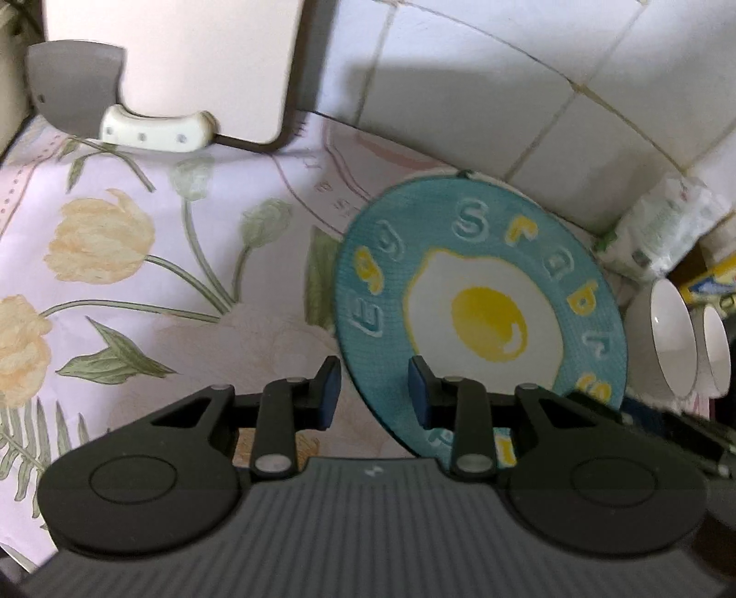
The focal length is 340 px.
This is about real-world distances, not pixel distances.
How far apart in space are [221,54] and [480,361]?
256mm

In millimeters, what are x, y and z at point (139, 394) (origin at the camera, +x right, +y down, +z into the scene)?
(-140, 65, 166)

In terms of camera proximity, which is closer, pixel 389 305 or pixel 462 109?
pixel 389 305

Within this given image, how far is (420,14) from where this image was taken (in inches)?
7.21

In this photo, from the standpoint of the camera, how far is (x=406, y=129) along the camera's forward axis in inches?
11.07

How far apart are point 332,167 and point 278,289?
0.355 feet

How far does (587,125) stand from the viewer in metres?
0.225

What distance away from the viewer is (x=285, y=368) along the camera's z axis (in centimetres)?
19.8

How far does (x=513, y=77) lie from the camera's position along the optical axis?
21.1 cm

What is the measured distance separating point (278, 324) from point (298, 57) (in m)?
0.174

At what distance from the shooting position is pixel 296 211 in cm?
23.9

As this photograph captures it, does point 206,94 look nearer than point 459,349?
No

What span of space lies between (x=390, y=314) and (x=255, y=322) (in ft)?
0.276

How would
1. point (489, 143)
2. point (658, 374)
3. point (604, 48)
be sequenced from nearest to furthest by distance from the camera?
point (604, 48), point (658, 374), point (489, 143)

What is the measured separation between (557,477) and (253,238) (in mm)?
218

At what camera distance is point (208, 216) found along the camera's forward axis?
22.0 centimetres

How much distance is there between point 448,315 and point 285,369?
0.330 ft

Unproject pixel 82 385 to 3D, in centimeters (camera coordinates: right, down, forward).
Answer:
(-18.1, 6.2, 15.2)

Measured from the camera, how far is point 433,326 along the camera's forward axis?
0.187m

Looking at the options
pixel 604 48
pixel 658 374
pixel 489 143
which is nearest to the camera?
pixel 604 48

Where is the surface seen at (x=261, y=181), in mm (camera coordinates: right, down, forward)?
(-82, -78, 240)

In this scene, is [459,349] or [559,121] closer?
[459,349]

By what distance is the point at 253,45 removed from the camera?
6.86 inches
